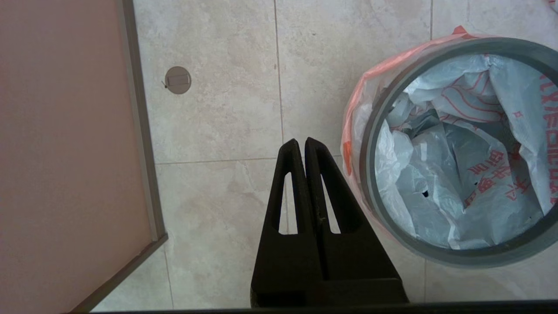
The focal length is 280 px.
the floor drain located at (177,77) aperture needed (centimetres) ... 6
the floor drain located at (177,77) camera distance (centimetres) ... 63
